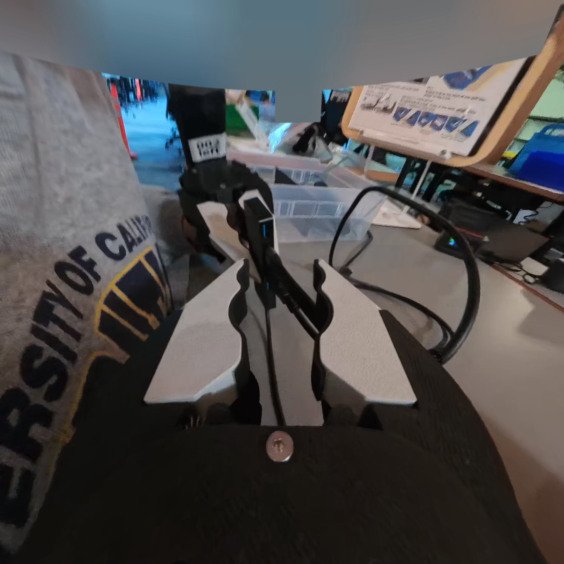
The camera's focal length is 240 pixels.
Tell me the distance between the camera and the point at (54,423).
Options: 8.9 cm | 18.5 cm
8.9 cm

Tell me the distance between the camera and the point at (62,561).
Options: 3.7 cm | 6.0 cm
3.7 cm

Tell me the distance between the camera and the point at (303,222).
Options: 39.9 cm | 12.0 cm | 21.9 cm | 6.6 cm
39.9 cm

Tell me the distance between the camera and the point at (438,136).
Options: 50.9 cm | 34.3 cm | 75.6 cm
50.9 cm

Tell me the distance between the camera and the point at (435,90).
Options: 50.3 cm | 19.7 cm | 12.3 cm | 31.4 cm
50.3 cm

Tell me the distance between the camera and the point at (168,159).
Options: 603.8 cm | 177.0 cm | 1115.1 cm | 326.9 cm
326.9 cm

